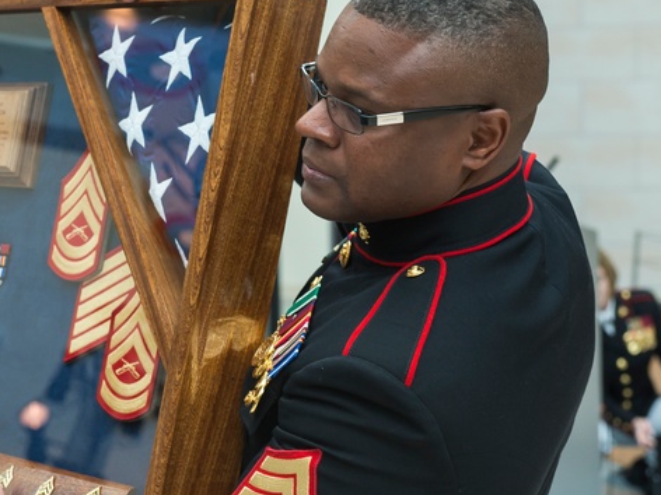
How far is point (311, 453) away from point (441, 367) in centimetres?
13

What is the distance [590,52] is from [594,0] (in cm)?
31

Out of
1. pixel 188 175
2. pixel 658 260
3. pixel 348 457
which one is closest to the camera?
pixel 348 457

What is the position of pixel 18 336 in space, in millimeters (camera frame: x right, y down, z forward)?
(-355, 101, 1565)

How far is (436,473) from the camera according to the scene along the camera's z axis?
120 centimetres

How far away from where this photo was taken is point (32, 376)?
1.54m

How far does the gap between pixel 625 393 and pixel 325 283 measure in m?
3.97

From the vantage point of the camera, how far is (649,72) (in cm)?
859

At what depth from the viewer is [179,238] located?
144cm

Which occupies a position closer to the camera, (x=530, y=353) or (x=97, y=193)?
(x=530, y=353)

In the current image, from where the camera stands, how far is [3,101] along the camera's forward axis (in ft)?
5.38

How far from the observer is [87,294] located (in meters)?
1.51

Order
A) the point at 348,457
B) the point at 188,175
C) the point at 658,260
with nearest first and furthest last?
the point at 348,457, the point at 188,175, the point at 658,260

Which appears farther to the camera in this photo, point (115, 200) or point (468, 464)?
point (115, 200)

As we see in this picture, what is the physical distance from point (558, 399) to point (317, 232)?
4566 millimetres

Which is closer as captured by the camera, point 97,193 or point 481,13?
point 481,13

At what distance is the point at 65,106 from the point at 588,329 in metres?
0.63

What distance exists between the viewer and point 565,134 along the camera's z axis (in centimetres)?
868

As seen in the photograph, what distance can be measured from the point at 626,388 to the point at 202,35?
13.2 feet

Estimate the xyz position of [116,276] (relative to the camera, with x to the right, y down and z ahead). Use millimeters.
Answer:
(-229, 31, 1481)

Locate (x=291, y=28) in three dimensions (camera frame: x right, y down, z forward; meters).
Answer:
(-0.04, -0.22, 1.37)

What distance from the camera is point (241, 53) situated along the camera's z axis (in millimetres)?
1320

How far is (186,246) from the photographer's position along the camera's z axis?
1.43 meters
